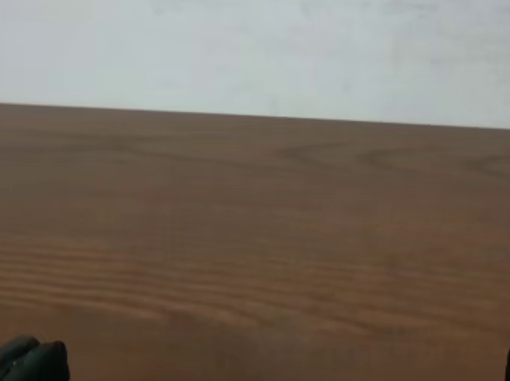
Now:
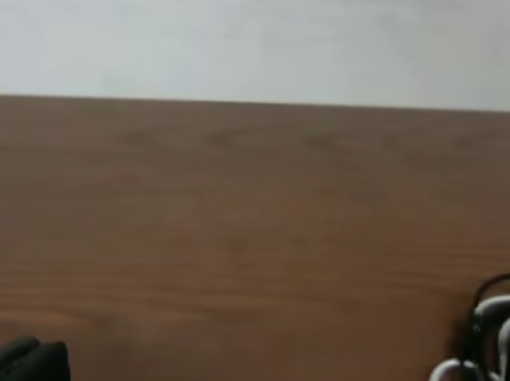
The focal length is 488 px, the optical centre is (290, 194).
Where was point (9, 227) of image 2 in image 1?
[186, 228]
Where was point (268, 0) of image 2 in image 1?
[434, 19]
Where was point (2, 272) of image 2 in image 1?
[180, 267]
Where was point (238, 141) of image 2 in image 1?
[396, 160]
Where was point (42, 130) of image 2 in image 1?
[215, 143]
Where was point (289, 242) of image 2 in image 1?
[450, 265]
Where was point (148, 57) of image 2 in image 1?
[312, 77]
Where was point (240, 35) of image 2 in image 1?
[402, 54]
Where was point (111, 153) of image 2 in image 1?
[274, 166]
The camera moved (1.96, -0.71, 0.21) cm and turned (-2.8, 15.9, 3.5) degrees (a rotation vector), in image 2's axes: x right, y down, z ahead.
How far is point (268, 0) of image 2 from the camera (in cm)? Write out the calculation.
Match in image 1: (434, 19)
Lens distortion: small
With the camera's turn undone = (434, 19) rotated by (2.8, -15.9, -3.5) degrees = (285, -5)
Parallax in x = 285 - 268 = 17 px
Pixels from centre = 285 - 290 = -5 px
Depth = (focal length * move right - pixels from centre * move ahead) / parallax = (488 * 1.96 - (-5) * 0.21) / 17 = (956.48 - (-1.05)) / 17 = 957.53 / 17 = 56.3 cm
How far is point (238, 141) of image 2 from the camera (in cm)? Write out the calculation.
Match in image 1: (396, 160)
Lens distortion: small
With the camera's turn undone = (396, 160) rotated by (2.8, -15.9, -3.5) degrees = (256, 135)
Parallax in x = 256 - 238 = 18 px
Pixels from centre = 256 - 290 = -34 px
Depth = (focal length * move right - pixels from centre * move ahead) / parallax = (488 * 1.96 - (-34) * 0.21) / 18 = (956.48 - (-7.14)) / 18 = 963.62 / 18 = 53.5 cm
